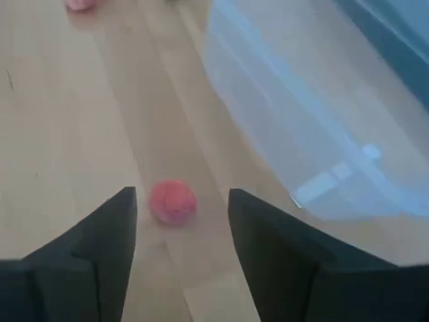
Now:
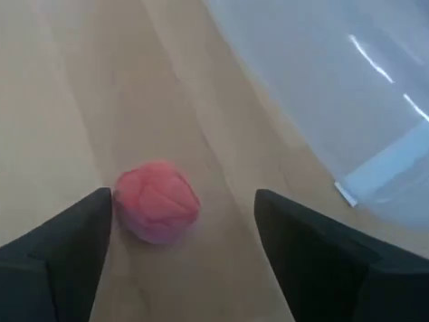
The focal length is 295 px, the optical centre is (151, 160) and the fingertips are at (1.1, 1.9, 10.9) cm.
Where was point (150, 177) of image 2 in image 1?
[170, 188]
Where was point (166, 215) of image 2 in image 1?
[180, 208]
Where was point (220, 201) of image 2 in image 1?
[213, 202]
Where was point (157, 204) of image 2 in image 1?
[174, 203]
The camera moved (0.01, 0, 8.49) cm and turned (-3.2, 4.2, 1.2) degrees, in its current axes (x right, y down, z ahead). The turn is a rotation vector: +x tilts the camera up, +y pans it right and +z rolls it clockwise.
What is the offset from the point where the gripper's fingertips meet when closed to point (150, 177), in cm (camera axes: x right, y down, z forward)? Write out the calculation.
In image 1: (170, 188)
Lens distortion: small
With the camera's turn undone = (170, 188) rotated by (3.2, -4.2, -1.2) degrees = (149, 171)
Disparity in y = 171 - 177 = -6 px, too small to triangulate
Depth ≈ 11.2 cm
Right of the camera = (x - centre x) · depth / focal length = (150 - 151) · 11.2 / 295 = 0.0 cm
Down from the camera = (y - centre y) · depth / focal length = (177 - 160) · 11.2 / 295 = 0.6 cm
Offset = (right, down, depth) - fingertips = (0.0, 0.6, 11.2) - (1.1, 1.9, 10.9) = (-1.1, -1.3, 0.3) cm
Is that point where the fingertips would close? maybe
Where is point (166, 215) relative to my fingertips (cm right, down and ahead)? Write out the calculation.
In image 1: (180, 208)
Lens distortion: small
With the camera's turn undone = (180, 208) rotated by (3.2, -4.2, -1.2) degrees = (159, 191)
Disparity in y = 191 - 215 = -24 px
Pixels from centre = 191 - 160 = 31 px
Depth = (focal length · move down - pixels from centre · move ahead) / disparity = (295 · 0 - 31 · 8.49) / (-24) = (0 - 263.19) / (-24) = -263.19 / (-24) = 11.0 cm
Right of the camera = (x - centre x) · depth / focal length = (166 - 151) · 11.0 / 295 = 0.6 cm
Down from the camera = (y - centre y) · depth / focal length = (215 - 160) · 11.0 / 295 = 2.1 cm
Offset = (right, down, depth) - fingertips = (0.6, 2.1, 11.0) - (1.1, 1.9, 10.9) = (-0.5, 0.2, 0.1) cm
Is that point where the fingertips would close? yes
